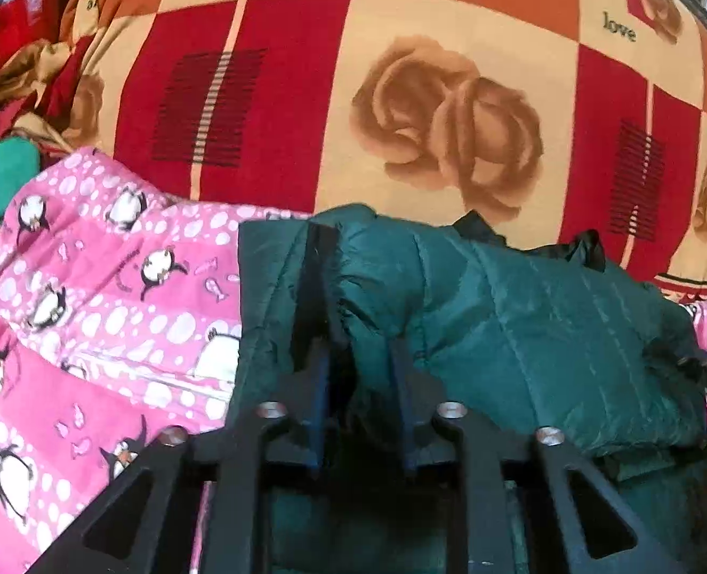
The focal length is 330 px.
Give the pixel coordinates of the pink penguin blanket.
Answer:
(69, 328)

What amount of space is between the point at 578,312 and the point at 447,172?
0.592 ft

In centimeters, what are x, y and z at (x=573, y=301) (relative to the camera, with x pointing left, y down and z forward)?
(-15.1, 1.2, 19.0)

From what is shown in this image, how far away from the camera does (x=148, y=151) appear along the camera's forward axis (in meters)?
0.300

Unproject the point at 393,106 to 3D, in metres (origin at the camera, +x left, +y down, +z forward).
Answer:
(-0.038, -0.171, 0.278)

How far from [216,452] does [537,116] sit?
14.47 inches

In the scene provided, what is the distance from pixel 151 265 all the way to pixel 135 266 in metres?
0.016

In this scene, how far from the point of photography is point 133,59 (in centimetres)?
26.9

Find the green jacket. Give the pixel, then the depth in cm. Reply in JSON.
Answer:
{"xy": [549, 328], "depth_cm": 17.0}

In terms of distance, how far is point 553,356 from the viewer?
15.3cm

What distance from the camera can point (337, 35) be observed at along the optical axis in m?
0.263

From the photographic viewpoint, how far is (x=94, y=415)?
0.155 metres

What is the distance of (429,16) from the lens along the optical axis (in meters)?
0.241

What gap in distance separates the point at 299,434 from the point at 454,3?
1.235 feet

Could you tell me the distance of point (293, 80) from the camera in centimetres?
28.2

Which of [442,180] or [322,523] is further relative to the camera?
[442,180]

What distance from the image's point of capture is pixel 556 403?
0.435ft

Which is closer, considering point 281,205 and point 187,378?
point 187,378

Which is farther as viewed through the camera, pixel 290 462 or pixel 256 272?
pixel 256 272
